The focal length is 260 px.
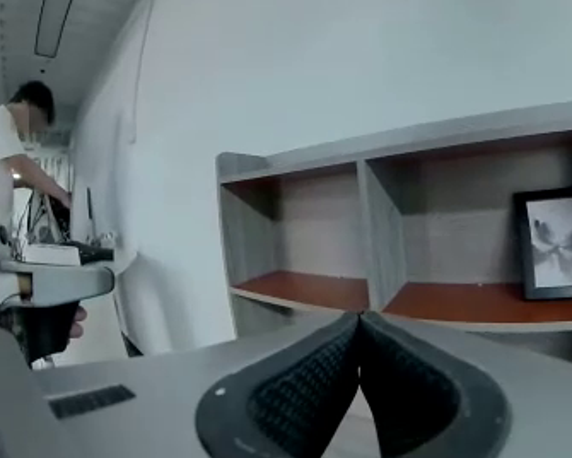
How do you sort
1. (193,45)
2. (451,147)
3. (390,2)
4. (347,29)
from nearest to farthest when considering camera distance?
(451,147), (390,2), (347,29), (193,45)

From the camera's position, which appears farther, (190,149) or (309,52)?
(190,149)

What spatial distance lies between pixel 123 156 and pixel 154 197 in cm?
53.7

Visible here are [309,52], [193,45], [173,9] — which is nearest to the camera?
[309,52]

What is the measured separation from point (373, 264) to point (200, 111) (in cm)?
73.8

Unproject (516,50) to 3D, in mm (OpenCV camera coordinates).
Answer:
(334, -265, 225)

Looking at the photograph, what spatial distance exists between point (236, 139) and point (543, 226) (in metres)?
0.69

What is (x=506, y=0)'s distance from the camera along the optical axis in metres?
0.21

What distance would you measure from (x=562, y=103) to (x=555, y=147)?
2.76 inches

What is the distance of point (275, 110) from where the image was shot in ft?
1.85

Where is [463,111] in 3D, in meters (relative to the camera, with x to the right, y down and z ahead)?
(0.266, -0.177, 0.304)

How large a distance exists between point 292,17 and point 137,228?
1160mm

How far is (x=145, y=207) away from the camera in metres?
1.15

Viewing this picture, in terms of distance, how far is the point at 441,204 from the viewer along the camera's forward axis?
0.36 meters

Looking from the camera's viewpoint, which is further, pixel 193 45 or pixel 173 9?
pixel 173 9

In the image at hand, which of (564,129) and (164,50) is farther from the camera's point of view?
(164,50)

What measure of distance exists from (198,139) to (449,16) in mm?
756

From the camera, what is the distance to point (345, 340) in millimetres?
98

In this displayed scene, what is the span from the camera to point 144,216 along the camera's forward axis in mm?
1181

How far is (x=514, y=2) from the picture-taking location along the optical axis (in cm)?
20.2

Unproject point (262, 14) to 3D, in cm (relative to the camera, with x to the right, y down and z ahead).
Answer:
(-10.0, -57.3, 57.6)

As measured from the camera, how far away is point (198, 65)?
79.4 cm

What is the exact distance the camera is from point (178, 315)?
105.1 centimetres
